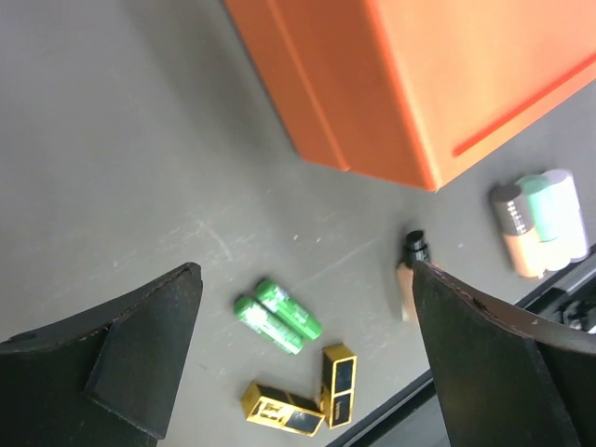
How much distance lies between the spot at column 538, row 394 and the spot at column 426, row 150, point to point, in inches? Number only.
4.1
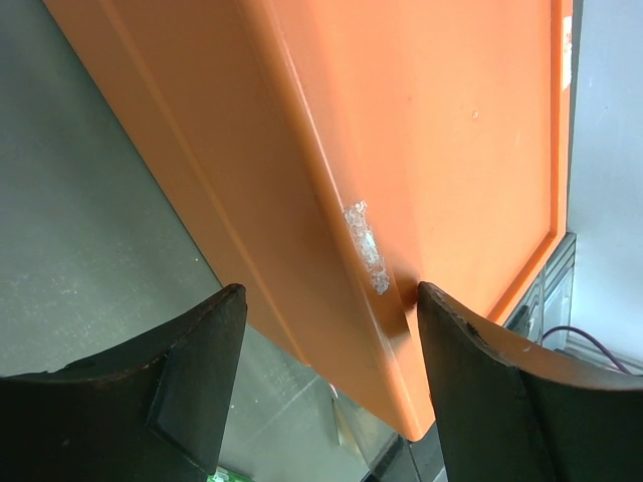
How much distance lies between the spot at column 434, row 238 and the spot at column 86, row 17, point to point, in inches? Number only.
5.7
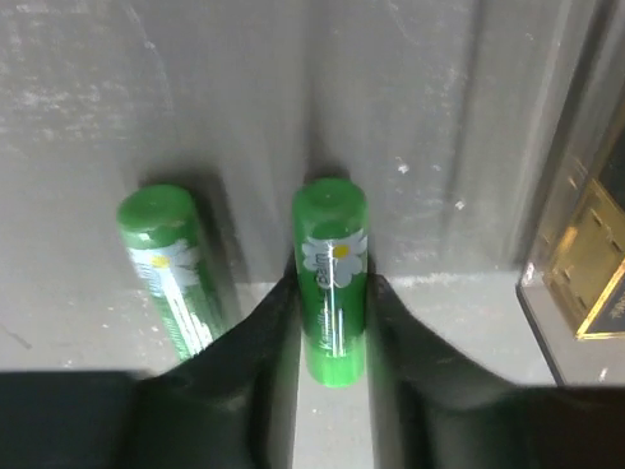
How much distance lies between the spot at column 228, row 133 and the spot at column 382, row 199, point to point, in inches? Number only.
1.7
